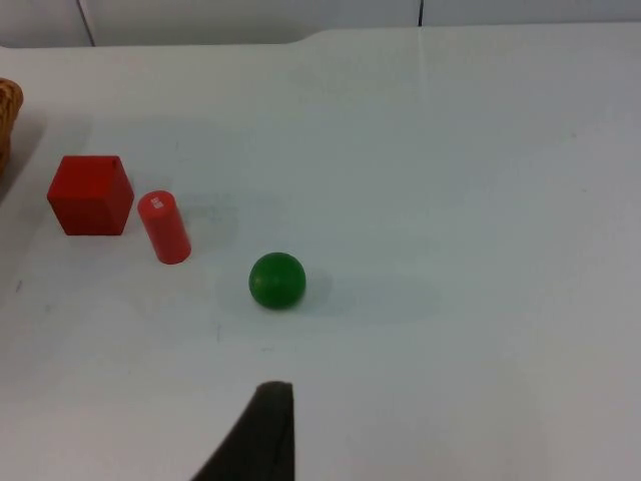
Please tell me whether point x=165, y=72 or the cube located at x=91, y=195 is farther from the camera.
Point x=165, y=72.
Please tell me whether point x=250, y=31 or point x=233, y=386 is farther from the camera.
Point x=250, y=31.
Please tell me whether point x=484, y=285 or point x=206, y=183 is farther from the camera.
Point x=206, y=183.
depth of the ball located at x=277, y=280
44.8 centimeters.
Looking at this photo, what's the depth of the cylinder located at x=165, y=226?
47.0 centimeters.
